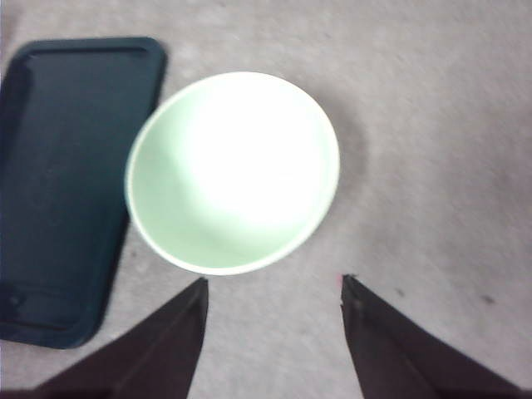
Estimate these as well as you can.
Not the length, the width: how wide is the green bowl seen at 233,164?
5.4 inches.
